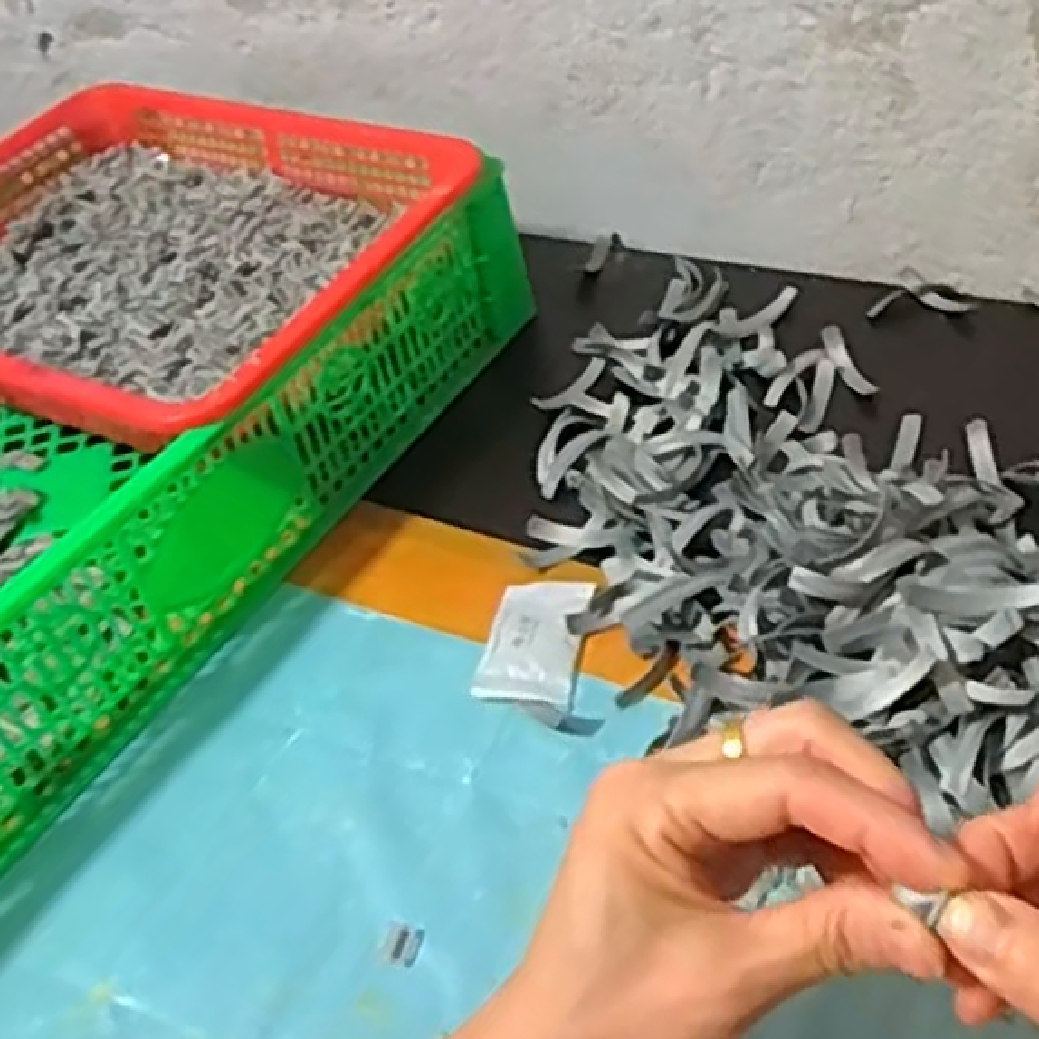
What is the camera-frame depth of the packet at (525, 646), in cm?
51.1
